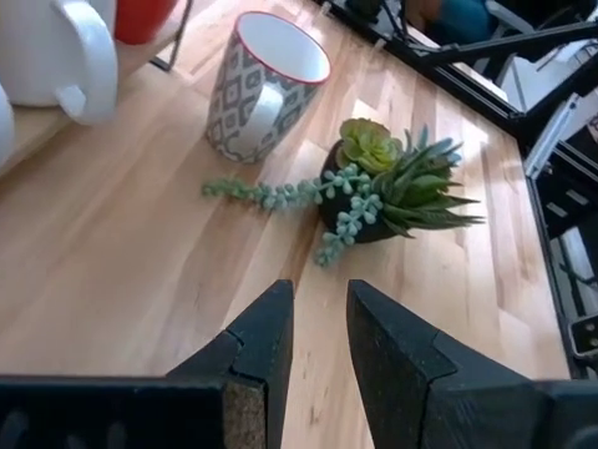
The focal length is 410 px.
Operator: Can I get the width of the grey-patterned white mug at 244,119?
Robot: About 7.5 cm.
Operator: What's the physical length of the grey-patterned white mug at 244,119?
Robot: About 12.3 cm.
Operator: Give me the range from the camera to the dark pot at 375,232.
Robot: About 33.6 cm.
